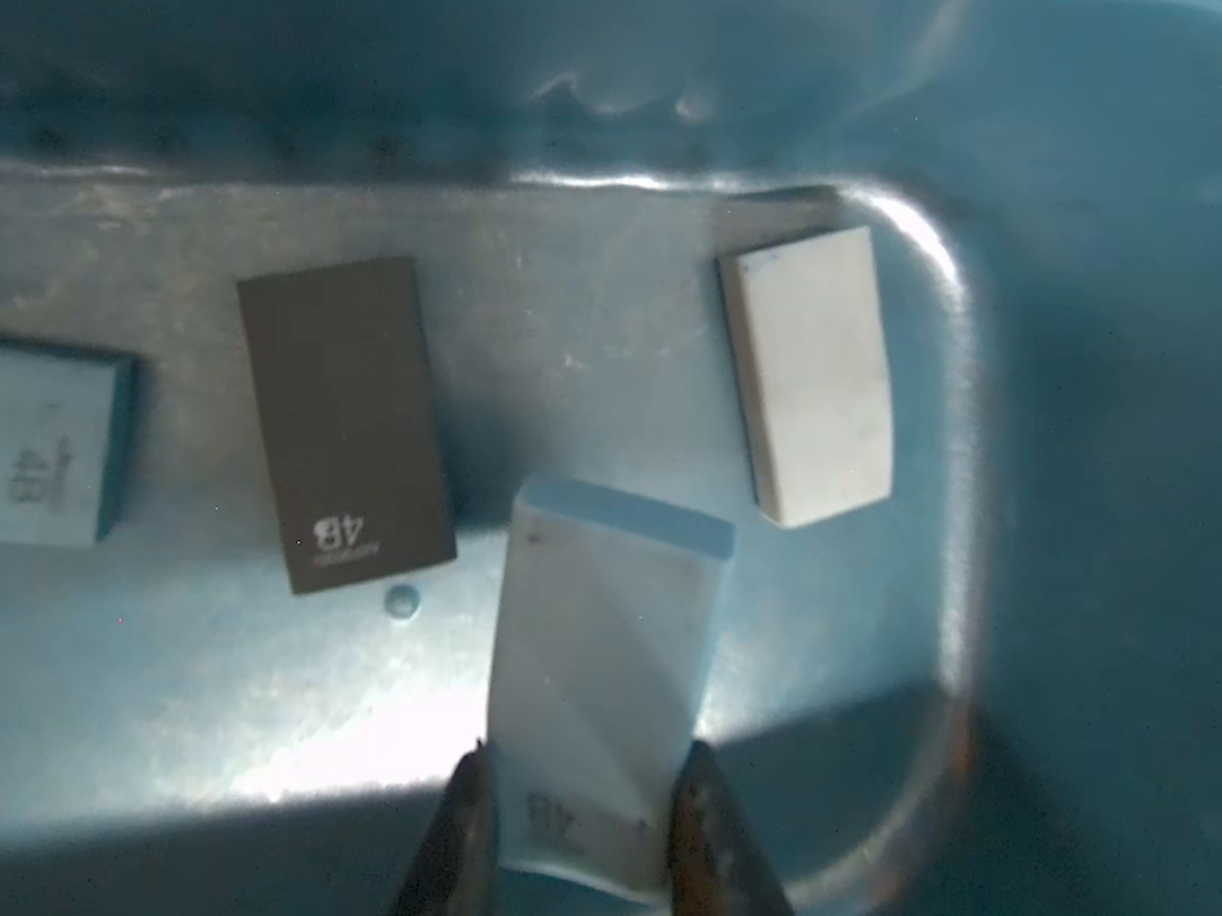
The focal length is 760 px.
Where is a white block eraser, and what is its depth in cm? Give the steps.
Position in the image: (805, 319)
Edge pixels: (793, 243), (836, 514)
Size in the image = √((836 − 793)² + (514 − 243)²) = 274 px
Actual size ≈ 4.4 cm
Distance = focal length × actual size / size in the image = 760 × 4.4 / 274 = 12.2 cm
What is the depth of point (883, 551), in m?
0.145
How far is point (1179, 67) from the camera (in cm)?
8.2
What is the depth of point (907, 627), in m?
0.149
